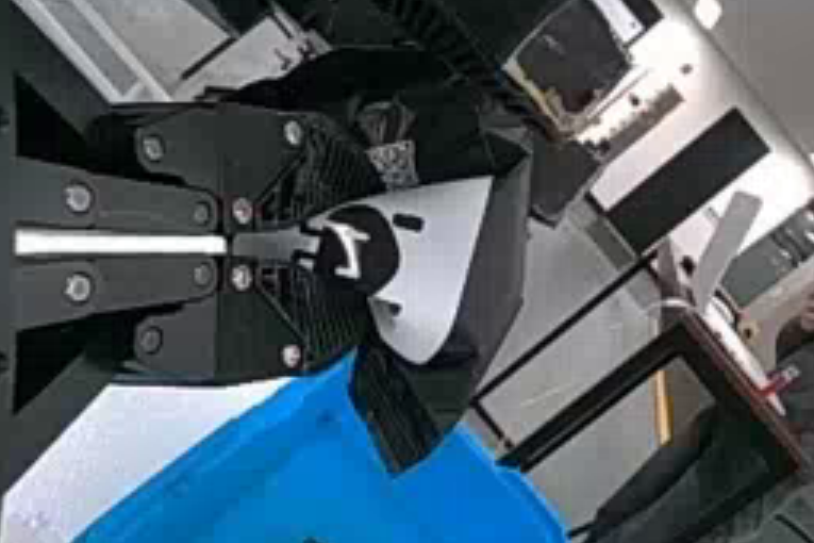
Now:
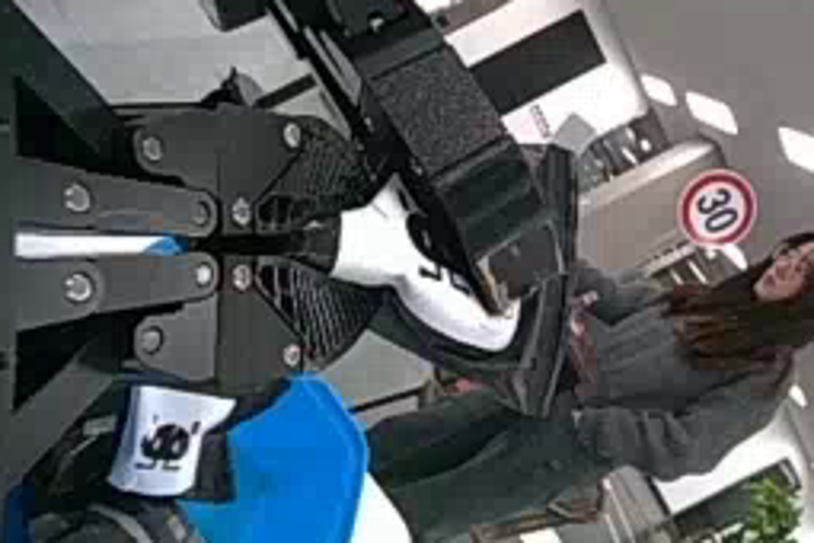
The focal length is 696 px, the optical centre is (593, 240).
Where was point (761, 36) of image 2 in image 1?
out of view
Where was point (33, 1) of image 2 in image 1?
hidden
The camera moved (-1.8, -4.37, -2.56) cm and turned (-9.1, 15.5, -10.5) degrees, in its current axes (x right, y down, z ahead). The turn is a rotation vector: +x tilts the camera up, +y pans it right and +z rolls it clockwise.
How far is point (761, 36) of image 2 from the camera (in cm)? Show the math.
Same point in image 1: out of view, so can't triangulate
Estimated depth ≈ 431.3 cm
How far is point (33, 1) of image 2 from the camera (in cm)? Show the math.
Same point in image 1: hidden, so can't triangulate
Estimated depth ≈ 200.7 cm
